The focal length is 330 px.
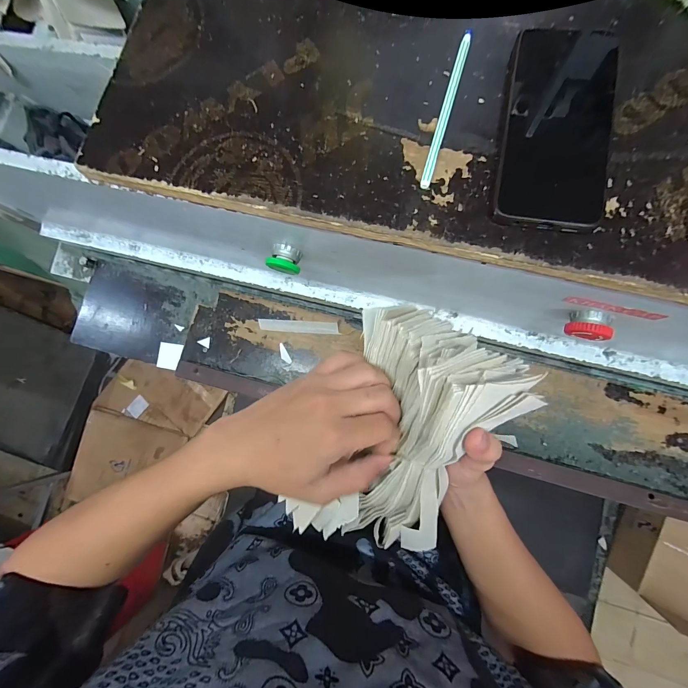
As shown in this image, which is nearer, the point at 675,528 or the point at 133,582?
the point at 133,582

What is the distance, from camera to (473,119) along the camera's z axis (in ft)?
0.869

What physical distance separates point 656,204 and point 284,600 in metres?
0.398

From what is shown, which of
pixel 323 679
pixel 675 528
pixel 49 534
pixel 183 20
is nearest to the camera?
pixel 323 679

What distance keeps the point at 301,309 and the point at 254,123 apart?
12.87 inches

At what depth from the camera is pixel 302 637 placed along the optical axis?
210 mm

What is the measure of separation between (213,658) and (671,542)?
5.414 ft

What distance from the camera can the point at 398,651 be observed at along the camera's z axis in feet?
0.711

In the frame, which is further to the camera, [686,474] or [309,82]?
[686,474]

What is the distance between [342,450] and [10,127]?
66.2 centimetres

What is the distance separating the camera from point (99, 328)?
0.651 m

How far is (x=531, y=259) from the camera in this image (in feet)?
0.796

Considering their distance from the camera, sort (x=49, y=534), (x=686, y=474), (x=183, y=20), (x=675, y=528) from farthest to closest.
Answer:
(x=675, y=528) → (x=686, y=474) → (x=183, y=20) → (x=49, y=534)

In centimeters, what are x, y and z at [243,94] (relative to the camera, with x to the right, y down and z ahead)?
(-8.9, -22.1, 29.0)

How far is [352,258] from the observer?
46.5 centimetres

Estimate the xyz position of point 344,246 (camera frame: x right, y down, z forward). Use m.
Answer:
(0.000, -0.139, 0.464)

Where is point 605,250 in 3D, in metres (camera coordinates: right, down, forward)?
(0.191, -0.068, 0.237)

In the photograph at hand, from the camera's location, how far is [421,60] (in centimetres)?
27.8

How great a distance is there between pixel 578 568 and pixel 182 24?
6.222 ft

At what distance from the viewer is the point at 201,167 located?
0.284m

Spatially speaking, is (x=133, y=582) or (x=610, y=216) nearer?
(x=610, y=216)

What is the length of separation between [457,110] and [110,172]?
0.999ft

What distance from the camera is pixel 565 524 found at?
1.316 metres
